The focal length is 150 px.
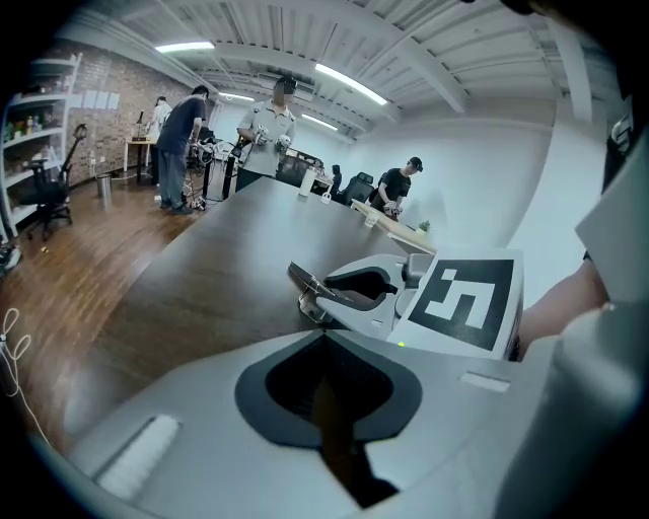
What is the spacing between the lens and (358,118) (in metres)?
3.691

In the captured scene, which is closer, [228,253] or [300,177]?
[228,253]

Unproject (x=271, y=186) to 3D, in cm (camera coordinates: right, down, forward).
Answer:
(-28.0, -36.1, 72.8)

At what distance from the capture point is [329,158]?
528.3 centimetres

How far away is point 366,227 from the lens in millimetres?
779

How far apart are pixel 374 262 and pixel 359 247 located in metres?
0.330

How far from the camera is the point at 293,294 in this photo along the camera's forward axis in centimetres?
22.2

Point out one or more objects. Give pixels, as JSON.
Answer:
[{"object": "clip", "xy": [307, 287]}]

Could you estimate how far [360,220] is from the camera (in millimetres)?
868

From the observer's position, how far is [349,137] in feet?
16.107

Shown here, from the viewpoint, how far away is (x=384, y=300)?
0.434ft

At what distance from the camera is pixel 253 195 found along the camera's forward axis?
50.4 centimetres

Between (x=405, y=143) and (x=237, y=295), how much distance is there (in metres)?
3.659

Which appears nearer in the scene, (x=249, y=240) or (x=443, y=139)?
(x=249, y=240)

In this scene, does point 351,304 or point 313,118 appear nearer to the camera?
point 351,304

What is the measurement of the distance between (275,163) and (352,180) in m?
2.261

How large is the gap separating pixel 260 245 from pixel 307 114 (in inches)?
254.77

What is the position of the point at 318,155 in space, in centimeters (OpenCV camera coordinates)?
(-24.6, -380.1, 520.8)
